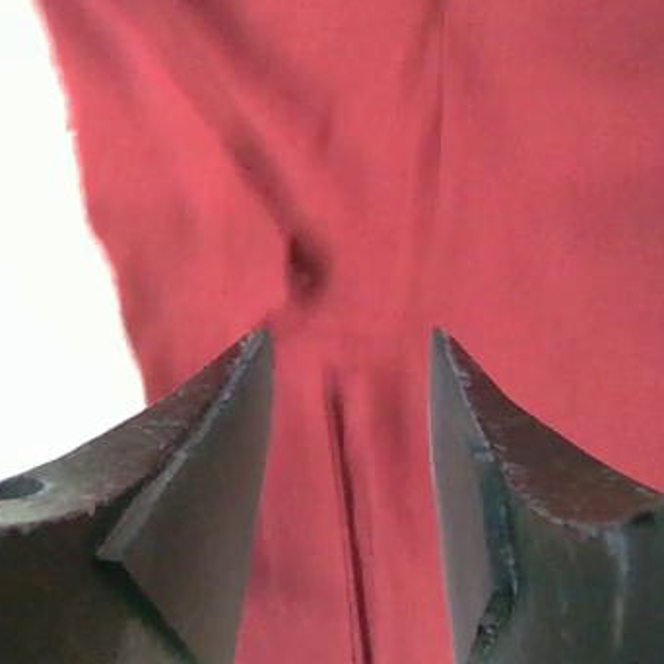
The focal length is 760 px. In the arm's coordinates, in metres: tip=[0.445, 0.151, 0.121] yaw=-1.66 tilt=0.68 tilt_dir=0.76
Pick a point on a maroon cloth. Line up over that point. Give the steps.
Maroon cloth: at (408, 55)
Going straight down, the gripper lands at: (508, 215)
Offset right in the image ≈ -0.034 m
Offset up in the image ≈ 0.040 m
Image right, in the arm's axes = (cos(yaw), sin(yaw)) = (cos(-1.66), sin(-1.66)) = (-0.089, -0.996)
Image up, in the arm's axes = (-sin(yaw), cos(yaw)) = (0.996, -0.089)
Move = offset right * image right + offset up * image up = -0.034 * (-0.089, -0.996) + 0.040 * (0.996, -0.089) = (0.043, 0.030) m
Goal = tip + move = (0.445, 0.151) + (0.043, 0.030) = (0.488, 0.181) m
Distance to move = sqrt(0.043^2 + 0.030^2) = 0.052 m
Lined up to begin with (within 0.02 m)? 0.052 >= 0.02, so no
